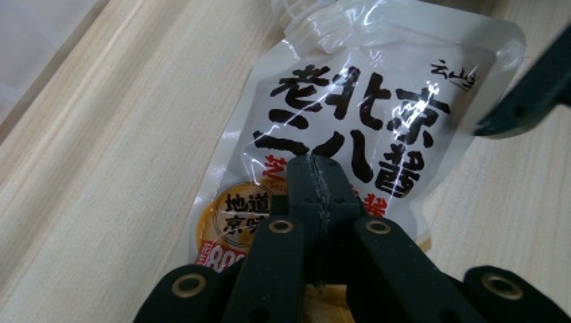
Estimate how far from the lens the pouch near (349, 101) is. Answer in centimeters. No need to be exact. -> 10 centimeters
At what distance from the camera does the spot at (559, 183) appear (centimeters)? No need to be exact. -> 12 centimeters
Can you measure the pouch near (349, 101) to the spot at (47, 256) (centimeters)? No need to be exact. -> 12 centimeters
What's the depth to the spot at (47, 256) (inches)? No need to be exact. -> 4 inches
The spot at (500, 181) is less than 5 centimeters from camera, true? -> no
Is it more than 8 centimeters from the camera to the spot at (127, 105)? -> yes
